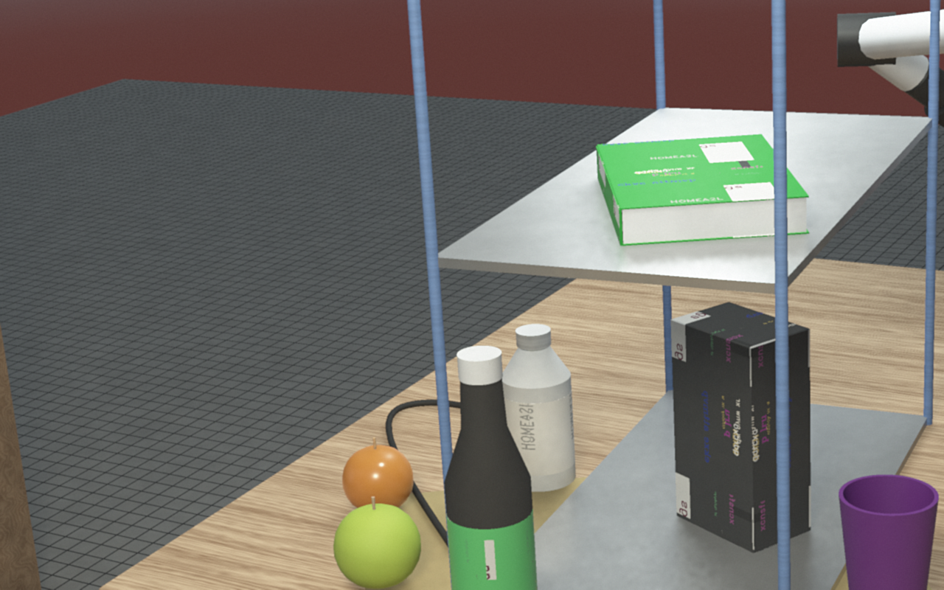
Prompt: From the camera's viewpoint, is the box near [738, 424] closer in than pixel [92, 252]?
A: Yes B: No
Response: A

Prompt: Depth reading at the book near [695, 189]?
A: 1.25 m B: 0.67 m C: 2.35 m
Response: A

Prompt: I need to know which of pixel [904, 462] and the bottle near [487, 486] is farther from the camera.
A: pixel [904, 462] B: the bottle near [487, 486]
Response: A

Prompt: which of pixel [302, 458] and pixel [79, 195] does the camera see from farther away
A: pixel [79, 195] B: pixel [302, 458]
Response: A

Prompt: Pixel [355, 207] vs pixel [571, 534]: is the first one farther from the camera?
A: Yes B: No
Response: A

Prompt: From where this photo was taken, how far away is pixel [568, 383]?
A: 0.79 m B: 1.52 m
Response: B

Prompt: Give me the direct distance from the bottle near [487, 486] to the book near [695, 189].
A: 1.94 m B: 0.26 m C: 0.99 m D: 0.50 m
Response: B

